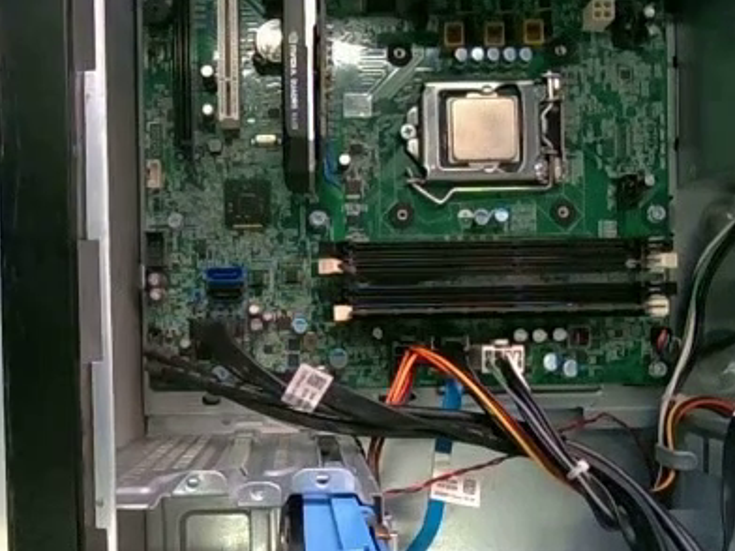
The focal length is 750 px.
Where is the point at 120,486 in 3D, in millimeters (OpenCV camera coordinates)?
(-74, 64, 214)

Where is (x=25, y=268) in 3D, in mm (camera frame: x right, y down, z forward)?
(-87, -2, 182)

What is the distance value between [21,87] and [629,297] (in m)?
0.270

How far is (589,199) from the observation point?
1.185 feet

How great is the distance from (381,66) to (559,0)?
0.288 feet

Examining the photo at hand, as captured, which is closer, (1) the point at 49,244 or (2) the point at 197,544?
(1) the point at 49,244

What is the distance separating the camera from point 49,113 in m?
0.185

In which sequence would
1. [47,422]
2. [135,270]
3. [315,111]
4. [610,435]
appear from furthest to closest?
[610,435] > [135,270] > [315,111] > [47,422]

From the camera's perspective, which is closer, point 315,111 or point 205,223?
point 315,111

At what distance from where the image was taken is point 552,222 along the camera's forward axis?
0.358m

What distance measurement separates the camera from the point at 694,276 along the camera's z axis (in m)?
0.360

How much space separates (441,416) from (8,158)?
0.187 m

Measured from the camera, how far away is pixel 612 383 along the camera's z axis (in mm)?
359

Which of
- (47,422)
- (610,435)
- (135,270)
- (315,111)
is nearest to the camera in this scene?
(47,422)

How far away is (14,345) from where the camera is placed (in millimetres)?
179

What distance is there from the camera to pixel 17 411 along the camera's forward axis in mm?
178

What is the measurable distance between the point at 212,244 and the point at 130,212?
1.57 inches

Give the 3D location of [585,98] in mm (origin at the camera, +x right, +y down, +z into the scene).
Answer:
(100, -81, 365)

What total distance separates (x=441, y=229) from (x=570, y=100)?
8.5 cm

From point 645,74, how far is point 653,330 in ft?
0.392

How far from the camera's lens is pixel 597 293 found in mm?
350

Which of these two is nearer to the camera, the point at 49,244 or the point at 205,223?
the point at 49,244

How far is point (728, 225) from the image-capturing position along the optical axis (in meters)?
0.358
